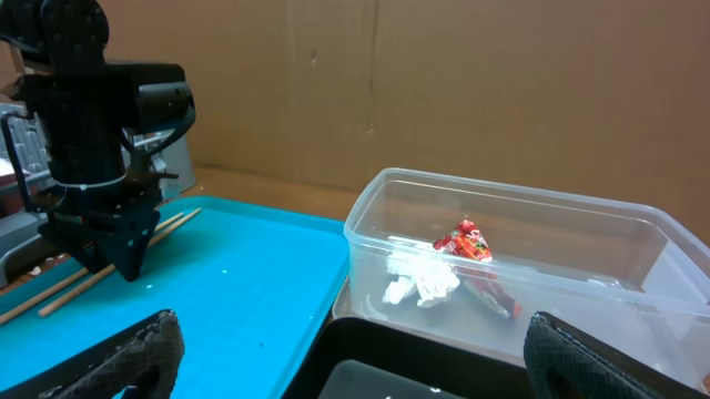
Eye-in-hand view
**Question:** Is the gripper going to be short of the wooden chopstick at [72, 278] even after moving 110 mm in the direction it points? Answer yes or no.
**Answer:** yes

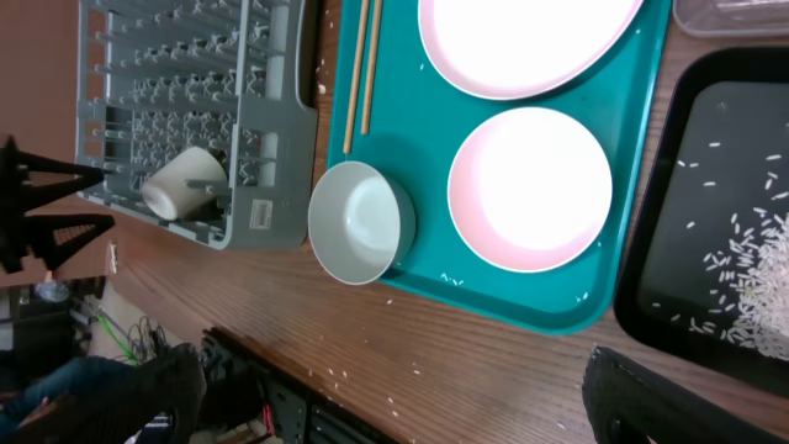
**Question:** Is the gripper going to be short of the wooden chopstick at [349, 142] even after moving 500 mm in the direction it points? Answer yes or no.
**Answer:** no

